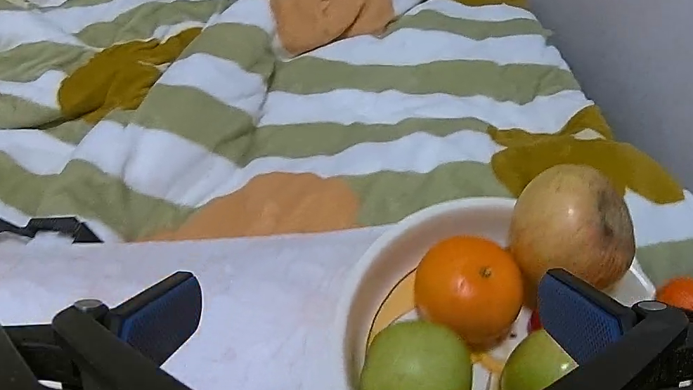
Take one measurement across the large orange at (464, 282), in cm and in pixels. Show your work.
Actual size ≈ 5.8 cm
Opposite edges: (421, 258), (517, 313)
Apparent size = sqrt((517 - 421)^2 + (313 - 258)^2) = 111 px
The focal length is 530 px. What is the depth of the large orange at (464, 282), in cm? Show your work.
Depth = focal length * actual size / apparent size = 530 * 5.8 / 111 = 27.7 cm
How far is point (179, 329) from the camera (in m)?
0.125
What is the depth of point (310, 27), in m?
0.761
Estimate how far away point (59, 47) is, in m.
0.644
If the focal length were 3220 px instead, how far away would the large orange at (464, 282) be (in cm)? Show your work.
Depth = focal length * actual size / apparent size = 3220 * 5.8 / 111 = 168.3 cm
